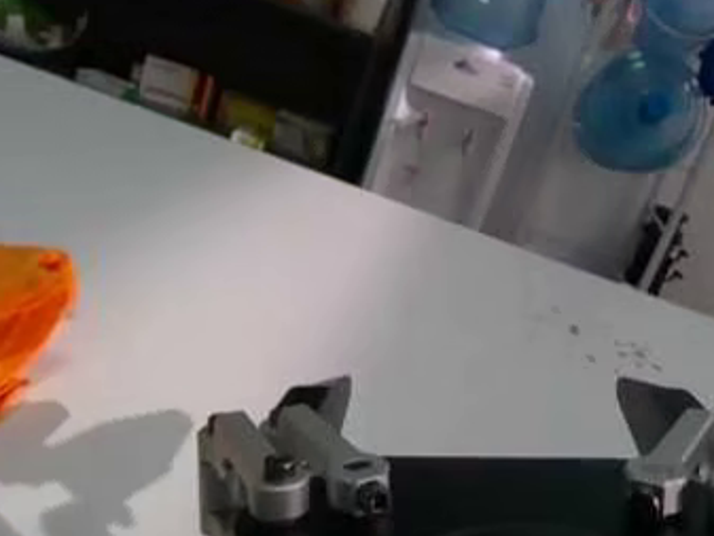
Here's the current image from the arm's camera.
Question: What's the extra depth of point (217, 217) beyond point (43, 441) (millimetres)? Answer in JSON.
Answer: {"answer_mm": 238}

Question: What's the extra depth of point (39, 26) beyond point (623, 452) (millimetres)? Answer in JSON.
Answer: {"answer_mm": 1517}

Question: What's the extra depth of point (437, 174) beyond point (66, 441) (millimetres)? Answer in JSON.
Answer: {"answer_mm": 1334}

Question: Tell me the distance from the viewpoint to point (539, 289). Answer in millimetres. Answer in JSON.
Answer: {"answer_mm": 592}

